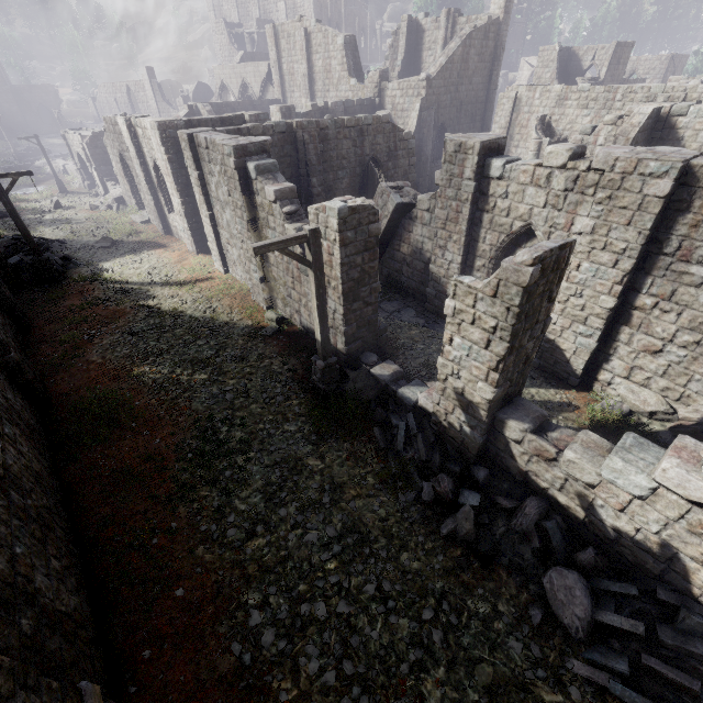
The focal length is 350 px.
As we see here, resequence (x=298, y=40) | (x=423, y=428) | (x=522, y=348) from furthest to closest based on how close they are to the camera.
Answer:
(x=298, y=40) > (x=423, y=428) > (x=522, y=348)

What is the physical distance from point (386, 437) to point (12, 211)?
18.6 meters

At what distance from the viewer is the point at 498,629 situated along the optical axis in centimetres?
569

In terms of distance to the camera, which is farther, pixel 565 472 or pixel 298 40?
pixel 298 40

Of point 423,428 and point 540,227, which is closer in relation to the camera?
point 423,428

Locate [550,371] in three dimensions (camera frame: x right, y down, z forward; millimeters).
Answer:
(6168, 629, 10875)

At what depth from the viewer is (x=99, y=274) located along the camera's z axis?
17766 mm

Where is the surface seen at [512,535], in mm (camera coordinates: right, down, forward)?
(3046, 3482, 6652)

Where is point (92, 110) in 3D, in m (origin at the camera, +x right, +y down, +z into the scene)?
(-40.78, -38.01, 55.41)

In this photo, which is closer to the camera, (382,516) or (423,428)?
(382,516)

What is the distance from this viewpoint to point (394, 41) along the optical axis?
36188 millimetres

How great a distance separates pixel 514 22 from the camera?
58.5 metres

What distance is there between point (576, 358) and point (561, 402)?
1338mm

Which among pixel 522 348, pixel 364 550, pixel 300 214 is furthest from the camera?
pixel 300 214

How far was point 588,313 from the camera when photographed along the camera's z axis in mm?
9320

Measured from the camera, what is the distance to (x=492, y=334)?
19.4 feet

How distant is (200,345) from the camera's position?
12.4 m

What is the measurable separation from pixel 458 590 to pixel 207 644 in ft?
13.9

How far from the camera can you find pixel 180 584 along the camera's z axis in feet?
20.6

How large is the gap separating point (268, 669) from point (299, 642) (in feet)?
1.77

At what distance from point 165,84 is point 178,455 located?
80851 millimetres

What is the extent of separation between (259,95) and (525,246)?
141ft

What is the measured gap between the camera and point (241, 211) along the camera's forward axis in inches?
486
